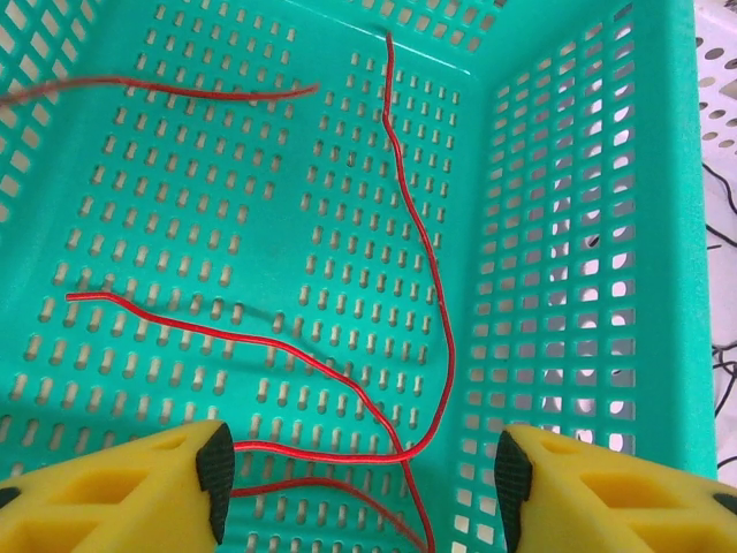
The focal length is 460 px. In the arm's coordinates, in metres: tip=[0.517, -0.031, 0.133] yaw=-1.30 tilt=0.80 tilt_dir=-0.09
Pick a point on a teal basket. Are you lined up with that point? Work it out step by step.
Teal basket: at (242, 218)
Going straight down, the gripper lands at: (275, 426)
Offset right in the picture ≈ -0.022 m
Offset up in the picture ≈ 0.093 m
Picture right, in the arm's axes = (cos(yaw), sin(yaw)) = (cos(-1.30), sin(-1.30)) = (0.267, -0.964)
Picture up, in the arm's axes = (-sin(yaw), cos(yaw)) = (0.964, 0.267)
Move = offset right × picture right + offset up × picture up = -0.022 × (0.267, -0.964) + 0.093 × (0.964, 0.267) = (0.084, 0.046) m
New position = tip + move = (0.517, -0.031) + (0.084, 0.046) = (0.601, 0.015) m
Distance to move = √(0.084² + 0.046²) = 0.096 m
Lined up (within 0.02 m)? 0.096 ≥ 0.02, so no
